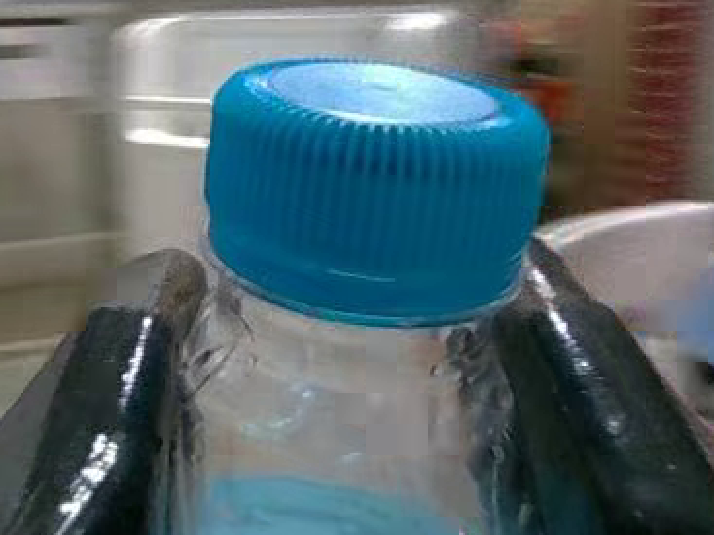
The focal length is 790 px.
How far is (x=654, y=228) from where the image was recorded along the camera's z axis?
3.200ft

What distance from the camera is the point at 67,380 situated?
6.4cm

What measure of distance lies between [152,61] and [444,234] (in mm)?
912

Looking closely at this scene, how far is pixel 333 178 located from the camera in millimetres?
64

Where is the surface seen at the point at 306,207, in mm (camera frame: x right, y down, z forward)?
(-4, -5, 65)

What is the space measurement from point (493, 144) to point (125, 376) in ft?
0.118

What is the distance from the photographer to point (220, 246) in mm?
74

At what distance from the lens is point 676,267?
3.486 ft

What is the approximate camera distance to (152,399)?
64mm

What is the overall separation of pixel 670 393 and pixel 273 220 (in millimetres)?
36

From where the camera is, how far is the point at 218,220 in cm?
7.3

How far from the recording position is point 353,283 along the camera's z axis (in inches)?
2.62

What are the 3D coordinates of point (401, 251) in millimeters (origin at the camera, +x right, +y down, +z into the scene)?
(3, -1, 66)

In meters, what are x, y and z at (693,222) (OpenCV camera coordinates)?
(0.405, -0.056, 1.004)

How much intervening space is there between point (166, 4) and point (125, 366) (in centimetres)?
94.3

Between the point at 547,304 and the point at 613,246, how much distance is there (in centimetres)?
93.0

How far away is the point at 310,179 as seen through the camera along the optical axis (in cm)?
6.4
